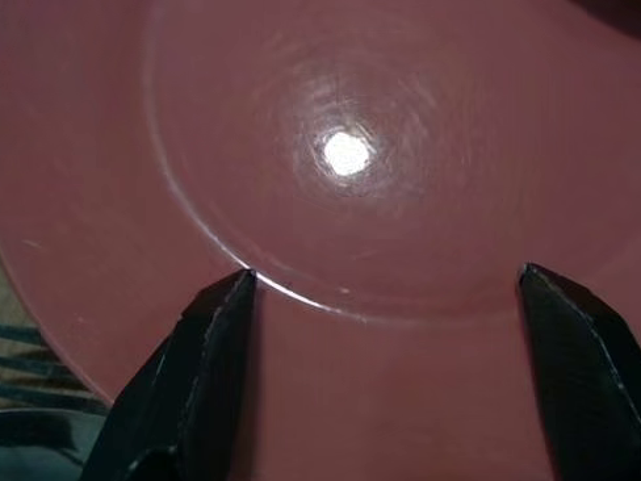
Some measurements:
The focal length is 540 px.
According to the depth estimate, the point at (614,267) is 0.111 m from the camera.
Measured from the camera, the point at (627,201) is 0.116 m away.
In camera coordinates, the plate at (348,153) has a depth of 0.122 m.
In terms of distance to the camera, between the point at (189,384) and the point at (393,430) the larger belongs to the point at (393,430).
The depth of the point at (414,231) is 0.117 m.
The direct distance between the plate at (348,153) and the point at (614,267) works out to 0.061 m.
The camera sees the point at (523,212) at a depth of 0.116 m.
